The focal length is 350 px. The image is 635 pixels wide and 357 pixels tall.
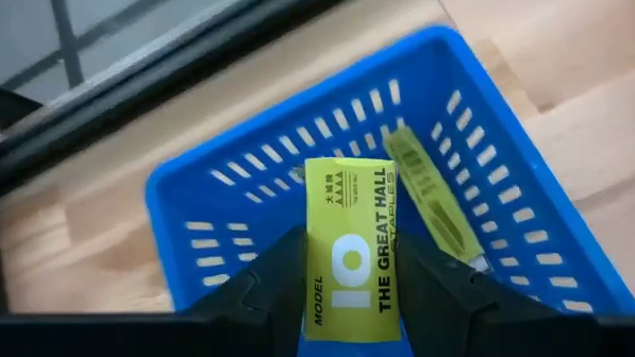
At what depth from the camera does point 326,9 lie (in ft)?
0.67

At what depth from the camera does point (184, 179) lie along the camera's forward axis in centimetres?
12.3

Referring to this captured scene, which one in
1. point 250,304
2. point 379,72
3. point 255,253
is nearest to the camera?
point 250,304

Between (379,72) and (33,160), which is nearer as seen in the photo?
(379,72)

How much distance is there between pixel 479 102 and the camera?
10.4cm

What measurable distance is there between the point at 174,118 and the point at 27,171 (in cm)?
10.7

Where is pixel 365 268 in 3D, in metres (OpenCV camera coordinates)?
(0.013, 0.025, 0.095)

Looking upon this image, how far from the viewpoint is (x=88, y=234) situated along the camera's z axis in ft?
0.69

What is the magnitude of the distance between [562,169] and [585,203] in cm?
2.3

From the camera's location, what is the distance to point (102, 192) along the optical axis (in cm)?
21.5

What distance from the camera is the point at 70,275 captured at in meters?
0.21

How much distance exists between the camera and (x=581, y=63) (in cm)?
16.5

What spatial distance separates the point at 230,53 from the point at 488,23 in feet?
0.48

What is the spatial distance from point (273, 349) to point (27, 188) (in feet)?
0.81

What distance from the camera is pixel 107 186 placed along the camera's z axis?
21.5 centimetres

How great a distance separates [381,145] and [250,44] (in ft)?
0.36

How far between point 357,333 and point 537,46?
16.8 cm

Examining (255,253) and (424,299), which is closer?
(424,299)

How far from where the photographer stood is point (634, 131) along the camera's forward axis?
15.1cm

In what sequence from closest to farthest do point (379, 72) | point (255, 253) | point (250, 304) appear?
point (250, 304) < point (379, 72) < point (255, 253)

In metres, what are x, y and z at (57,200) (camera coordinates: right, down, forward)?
(-0.169, 0.014, 0.222)

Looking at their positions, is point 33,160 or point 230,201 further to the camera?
point 33,160

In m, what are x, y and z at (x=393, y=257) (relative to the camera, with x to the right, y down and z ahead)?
(0.021, 0.022, 0.096)
